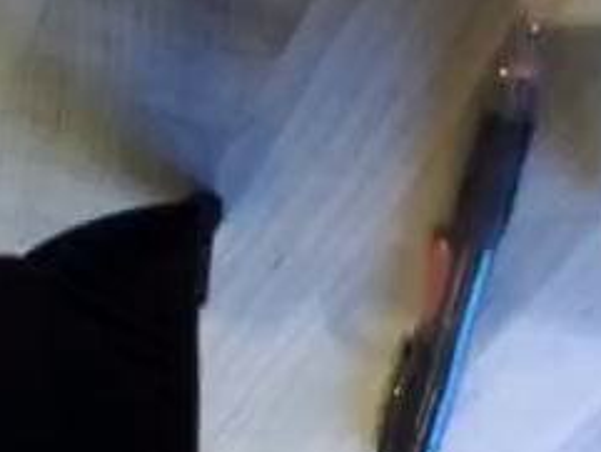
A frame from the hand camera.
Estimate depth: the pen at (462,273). 21.7 centimeters.
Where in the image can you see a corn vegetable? No corn vegetable in this image.
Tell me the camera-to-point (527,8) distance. 18.3 centimeters.
